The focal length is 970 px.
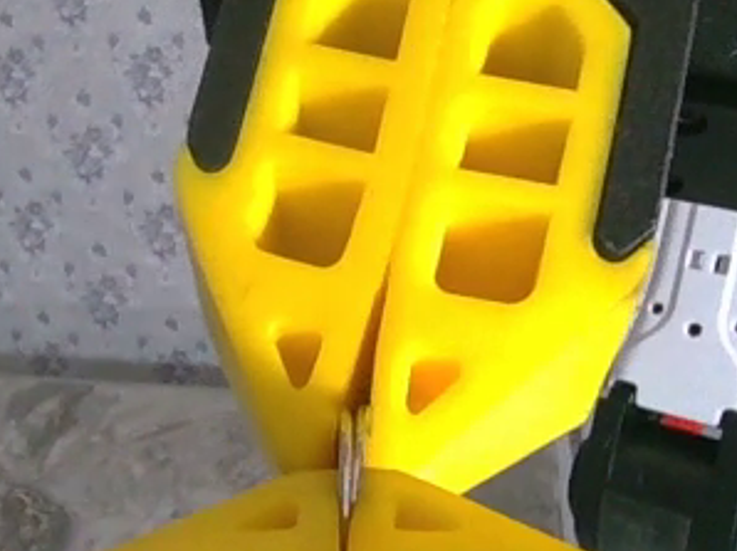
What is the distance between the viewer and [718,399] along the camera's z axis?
1.343ft

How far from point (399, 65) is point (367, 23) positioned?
10 mm

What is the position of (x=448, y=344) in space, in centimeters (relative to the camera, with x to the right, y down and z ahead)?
(0.8, 0.7, 9.6)

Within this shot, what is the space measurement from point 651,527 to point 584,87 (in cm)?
34.6

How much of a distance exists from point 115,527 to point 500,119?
0.55 metres

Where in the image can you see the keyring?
(349,465)

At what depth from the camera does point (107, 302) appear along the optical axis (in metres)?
0.82

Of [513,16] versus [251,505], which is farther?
[513,16]

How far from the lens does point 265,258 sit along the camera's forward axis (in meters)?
0.10

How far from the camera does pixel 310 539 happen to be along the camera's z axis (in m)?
0.08

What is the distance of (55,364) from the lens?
854mm

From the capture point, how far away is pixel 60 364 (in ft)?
2.80

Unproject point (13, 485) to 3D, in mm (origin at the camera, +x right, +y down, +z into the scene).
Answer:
(-230, 135, 634)

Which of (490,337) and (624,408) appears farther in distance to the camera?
(624,408)

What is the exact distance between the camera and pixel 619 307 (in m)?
0.10

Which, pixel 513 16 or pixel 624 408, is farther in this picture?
pixel 624 408

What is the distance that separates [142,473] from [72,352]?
236 mm

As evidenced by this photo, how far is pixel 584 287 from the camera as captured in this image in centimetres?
9.7
